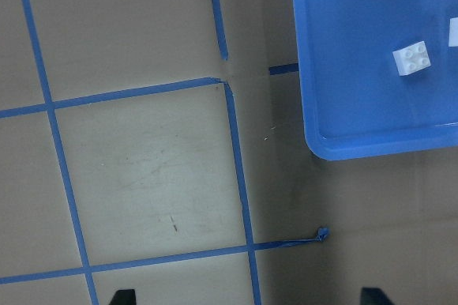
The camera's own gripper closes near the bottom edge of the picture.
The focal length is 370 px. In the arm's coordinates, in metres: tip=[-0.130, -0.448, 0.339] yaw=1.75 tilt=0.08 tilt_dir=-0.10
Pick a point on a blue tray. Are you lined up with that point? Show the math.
Blue tray: pixel (357, 16)
Where the gripper would land: (236, 156)
Gap right in the picture ≈ 0.153 m
Gap up in the picture ≈ 0.179 m
Picture right, in the arm's axes = (cos(yaw), sin(yaw)) = (cos(1.75), sin(1.75)) = (-0.178, 0.984)
Picture up, in the arm's axes = (-sin(yaw), cos(yaw)) = (-0.984, -0.178)
Move = gap right × picture right + gap up × picture up = 0.153 × (-0.178, 0.984) + 0.179 × (-0.984, -0.178) = (-0.203, 0.119) m
New position = tip + move = (-0.130, -0.448) + (-0.203, 0.119) = (-0.333, -0.329) m
Distance to move = √((-0.203)² + 0.119²) = 0.235 m
Lined up (within 0.02 m)? 0.235 ≥ 0.02, so no
